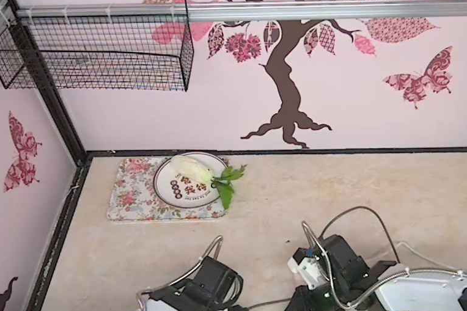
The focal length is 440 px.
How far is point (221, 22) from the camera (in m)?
0.994
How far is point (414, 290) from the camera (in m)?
0.611
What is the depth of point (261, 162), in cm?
122.3
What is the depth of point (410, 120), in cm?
121.4
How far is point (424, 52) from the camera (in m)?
1.066
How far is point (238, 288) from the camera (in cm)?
74.2
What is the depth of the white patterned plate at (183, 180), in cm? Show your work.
Edges: (153, 180), (213, 180)
True size ≈ 16.0 cm
Size in pixels = 213 − 153 = 60 px
Depth = focal length × true size / size in pixels = 440 × 16.0 / 60 = 117.3 cm
